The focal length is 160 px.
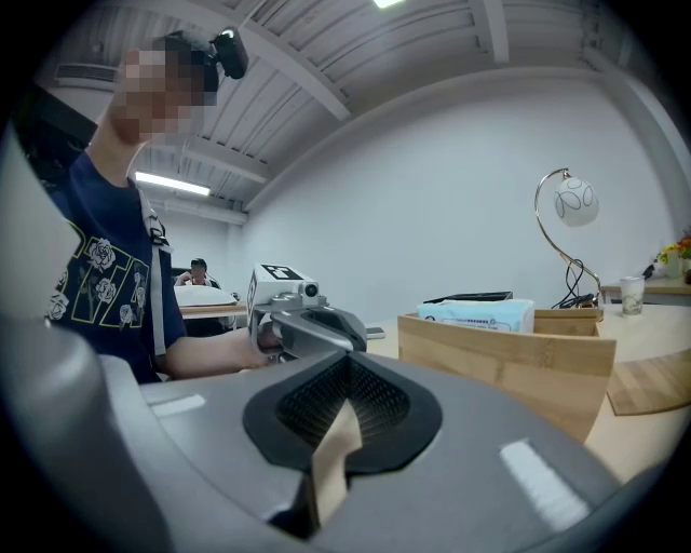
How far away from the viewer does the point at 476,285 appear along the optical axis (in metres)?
0.808

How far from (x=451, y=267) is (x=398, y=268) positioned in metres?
0.345

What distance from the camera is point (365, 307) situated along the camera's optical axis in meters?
1.237

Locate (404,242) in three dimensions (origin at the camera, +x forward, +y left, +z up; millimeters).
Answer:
(1077, -395, 206)

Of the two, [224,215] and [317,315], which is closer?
[317,315]

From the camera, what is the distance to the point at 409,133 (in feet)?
3.382

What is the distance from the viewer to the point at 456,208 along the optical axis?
87.7 cm

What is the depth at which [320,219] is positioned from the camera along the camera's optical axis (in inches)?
60.67

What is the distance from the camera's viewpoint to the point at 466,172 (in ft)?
2.688

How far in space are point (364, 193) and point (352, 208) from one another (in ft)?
0.525

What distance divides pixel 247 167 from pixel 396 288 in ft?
8.335

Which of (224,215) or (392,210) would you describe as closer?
(392,210)

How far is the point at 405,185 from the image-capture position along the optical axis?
1.069m

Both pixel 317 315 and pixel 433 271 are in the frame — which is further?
pixel 433 271

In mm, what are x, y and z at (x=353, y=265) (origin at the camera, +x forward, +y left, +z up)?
(1312, -55, 59)

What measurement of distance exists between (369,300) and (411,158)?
3.721 ft

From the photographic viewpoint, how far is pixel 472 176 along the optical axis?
80.1cm
